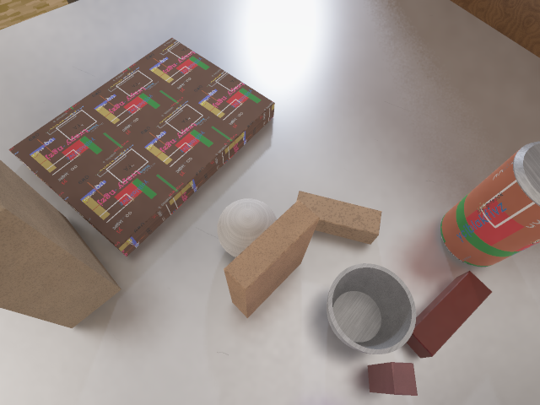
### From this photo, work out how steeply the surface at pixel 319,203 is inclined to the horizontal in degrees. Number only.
0

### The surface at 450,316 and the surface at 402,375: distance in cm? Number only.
9

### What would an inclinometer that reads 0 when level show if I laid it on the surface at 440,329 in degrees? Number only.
0

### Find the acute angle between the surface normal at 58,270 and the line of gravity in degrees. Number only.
90

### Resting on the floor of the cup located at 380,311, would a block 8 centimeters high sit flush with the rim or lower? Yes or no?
no

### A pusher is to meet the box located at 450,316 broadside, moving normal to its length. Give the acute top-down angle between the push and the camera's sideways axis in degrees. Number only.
46

